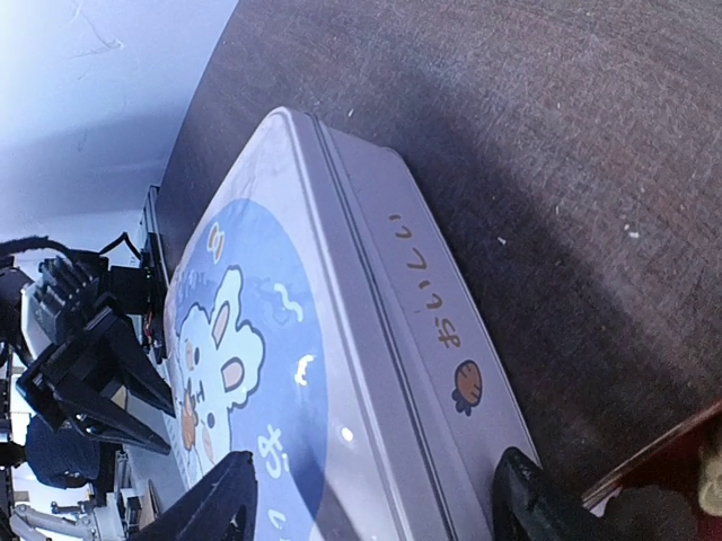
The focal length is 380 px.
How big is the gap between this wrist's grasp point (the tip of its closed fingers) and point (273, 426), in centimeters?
3.3

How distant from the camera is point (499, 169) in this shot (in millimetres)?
137

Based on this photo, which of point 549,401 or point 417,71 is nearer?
point 549,401

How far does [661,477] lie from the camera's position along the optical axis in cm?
6.8

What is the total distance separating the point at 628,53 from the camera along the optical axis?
0.10 m

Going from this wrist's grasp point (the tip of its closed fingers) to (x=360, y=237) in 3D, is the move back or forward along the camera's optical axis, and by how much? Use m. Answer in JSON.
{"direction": "forward", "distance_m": 0.018}

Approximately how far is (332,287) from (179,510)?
0.06 metres

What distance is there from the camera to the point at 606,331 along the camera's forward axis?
10.4 cm

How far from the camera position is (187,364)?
17.8 centimetres

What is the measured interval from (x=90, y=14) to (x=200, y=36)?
16.9cm

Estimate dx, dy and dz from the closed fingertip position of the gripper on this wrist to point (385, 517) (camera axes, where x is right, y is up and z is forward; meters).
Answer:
(0.002, 0.002, -0.023)

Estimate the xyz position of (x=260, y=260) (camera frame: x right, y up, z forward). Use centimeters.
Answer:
(-3.5, 0.2, 12.3)

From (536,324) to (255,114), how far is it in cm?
27.4

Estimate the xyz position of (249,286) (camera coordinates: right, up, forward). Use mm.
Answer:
(-40, -6, 127)

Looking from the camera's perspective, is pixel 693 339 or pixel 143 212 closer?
pixel 693 339

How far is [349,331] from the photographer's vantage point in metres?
0.09

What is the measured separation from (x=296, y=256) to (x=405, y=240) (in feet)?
0.13

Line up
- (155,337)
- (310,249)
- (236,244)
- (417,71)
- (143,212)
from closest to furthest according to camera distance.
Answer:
(310,249), (236,244), (417,71), (155,337), (143,212)

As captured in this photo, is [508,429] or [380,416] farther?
[508,429]

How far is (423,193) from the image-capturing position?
16.3cm

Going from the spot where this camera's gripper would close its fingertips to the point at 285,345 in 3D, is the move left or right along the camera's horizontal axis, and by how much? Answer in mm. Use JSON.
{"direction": "left", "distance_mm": 24}

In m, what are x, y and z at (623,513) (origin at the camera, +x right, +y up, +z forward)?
(0.069, -0.066, 0.072)

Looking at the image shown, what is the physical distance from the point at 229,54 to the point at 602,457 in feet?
1.58

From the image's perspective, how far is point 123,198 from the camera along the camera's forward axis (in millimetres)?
581

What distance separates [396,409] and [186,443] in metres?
0.15

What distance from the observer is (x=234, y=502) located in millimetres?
76

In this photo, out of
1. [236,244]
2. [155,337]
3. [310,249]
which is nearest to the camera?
[310,249]
